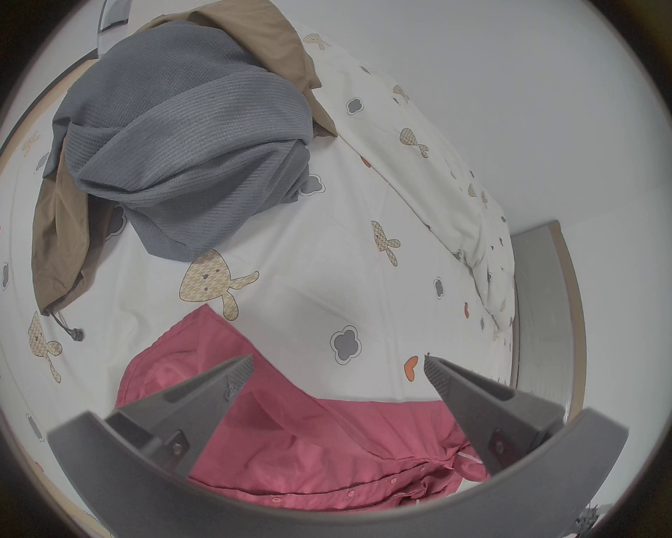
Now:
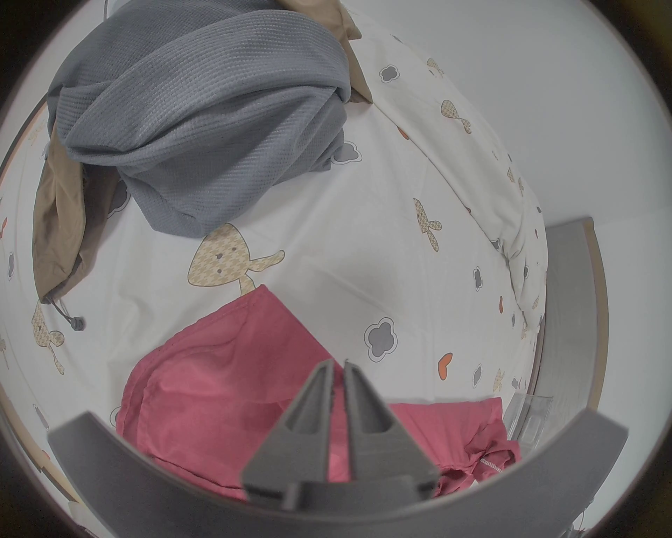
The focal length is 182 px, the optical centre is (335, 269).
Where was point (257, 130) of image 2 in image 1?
[235, 178]
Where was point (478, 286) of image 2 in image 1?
[440, 294]
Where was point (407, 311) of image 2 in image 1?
[369, 320]
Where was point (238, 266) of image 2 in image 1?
[221, 284]
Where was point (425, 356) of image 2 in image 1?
[389, 359]
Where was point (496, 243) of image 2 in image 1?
[457, 254]
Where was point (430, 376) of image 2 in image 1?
[397, 377]
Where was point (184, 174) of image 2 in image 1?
[178, 211]
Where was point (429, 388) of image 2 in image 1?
[397, 388]
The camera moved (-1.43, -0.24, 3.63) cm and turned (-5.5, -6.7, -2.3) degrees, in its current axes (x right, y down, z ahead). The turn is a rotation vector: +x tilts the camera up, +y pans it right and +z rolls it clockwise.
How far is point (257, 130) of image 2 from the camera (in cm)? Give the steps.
In image 1: (235, 178)
Lens distortion: too large to triangulate
Depth by eye ≈ 9.0 cm
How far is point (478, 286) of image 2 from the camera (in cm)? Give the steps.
In image 1: (440, 294)
Lens distortion: too large to triangulate
Depth by eye ≈ 30.0 cm
